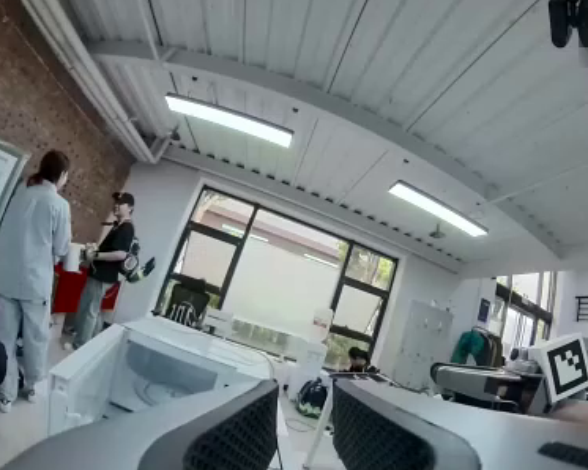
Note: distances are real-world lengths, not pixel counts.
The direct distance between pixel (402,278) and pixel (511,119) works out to 3.02 m.
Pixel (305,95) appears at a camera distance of 1.86 m.
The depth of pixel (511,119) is 1.32 m.
